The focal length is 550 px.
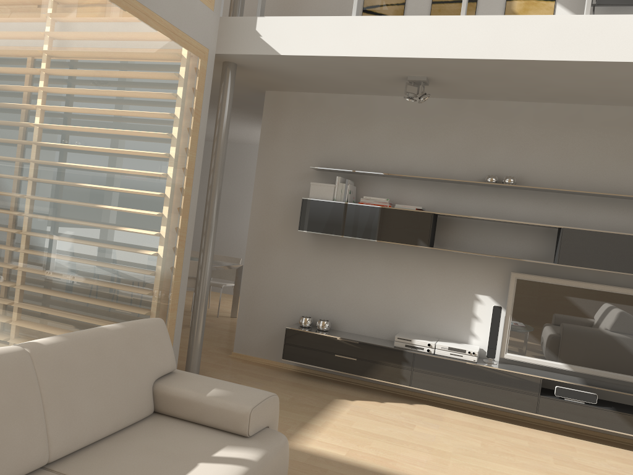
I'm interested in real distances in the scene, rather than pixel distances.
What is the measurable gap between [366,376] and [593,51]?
3.05 m

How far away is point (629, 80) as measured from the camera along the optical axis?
12.6 ft

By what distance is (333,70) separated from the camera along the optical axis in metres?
4.48

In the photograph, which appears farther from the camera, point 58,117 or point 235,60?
point 235,60

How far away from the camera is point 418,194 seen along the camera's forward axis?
196 inches

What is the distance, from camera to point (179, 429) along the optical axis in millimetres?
2483

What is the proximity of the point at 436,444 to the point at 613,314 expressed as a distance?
5.95 feet

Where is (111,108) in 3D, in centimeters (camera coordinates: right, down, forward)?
(-128, -80, 341)

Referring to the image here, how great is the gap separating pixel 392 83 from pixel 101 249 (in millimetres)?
2705

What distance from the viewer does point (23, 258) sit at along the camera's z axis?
2926 mm

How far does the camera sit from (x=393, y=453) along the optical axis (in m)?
3.61

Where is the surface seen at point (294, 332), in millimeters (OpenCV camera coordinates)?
(-201, 870, 5026)

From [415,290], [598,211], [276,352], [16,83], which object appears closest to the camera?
[16,83]

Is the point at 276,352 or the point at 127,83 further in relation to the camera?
the point at 276,352

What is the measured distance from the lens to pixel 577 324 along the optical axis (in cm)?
446

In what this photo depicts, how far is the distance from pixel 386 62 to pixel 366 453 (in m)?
2.78

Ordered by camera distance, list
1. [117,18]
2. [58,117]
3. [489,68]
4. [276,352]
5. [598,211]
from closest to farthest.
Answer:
[58,117]
[117,18]
[489,68]
[598,211]
[276,352]

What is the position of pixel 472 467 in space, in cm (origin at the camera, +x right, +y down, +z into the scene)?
(101, 148, 353)

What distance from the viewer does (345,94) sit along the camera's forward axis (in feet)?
17.2

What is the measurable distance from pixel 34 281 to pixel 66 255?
0.25 m

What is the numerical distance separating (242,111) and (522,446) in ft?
15.6

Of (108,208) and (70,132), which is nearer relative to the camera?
(70,132)

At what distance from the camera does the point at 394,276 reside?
504 centimetres
